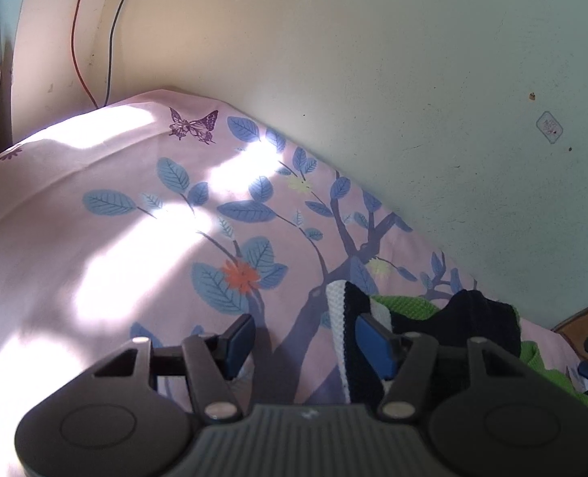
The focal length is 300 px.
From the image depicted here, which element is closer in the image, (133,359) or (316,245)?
(133,359)

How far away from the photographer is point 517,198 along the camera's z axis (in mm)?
274

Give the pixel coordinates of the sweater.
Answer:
[418,308]

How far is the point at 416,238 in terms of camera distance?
0.32m

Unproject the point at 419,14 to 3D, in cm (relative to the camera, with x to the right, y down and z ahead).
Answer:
(11.7, -22.0, 21.3)

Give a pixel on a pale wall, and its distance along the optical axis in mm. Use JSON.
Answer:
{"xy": [382, 74], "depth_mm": 261}

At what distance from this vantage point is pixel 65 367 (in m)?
0.10

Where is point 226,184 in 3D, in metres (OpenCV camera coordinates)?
(-0.059, -0.047, 0.255)

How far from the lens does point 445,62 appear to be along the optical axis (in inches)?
9.13

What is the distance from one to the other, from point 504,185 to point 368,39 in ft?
0.70

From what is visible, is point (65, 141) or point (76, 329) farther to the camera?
point (65, 141)

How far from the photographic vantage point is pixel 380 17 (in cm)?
22.8

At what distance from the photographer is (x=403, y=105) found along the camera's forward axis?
0.27 metres

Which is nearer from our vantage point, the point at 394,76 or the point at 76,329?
the point at 76,329

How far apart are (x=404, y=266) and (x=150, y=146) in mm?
270

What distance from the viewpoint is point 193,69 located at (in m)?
0.31

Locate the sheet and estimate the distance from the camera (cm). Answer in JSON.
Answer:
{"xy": [99, 235], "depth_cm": 16.1}

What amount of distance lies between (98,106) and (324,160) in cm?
34.1

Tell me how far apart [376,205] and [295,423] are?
29.6 cm

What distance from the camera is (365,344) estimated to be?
0.403ft
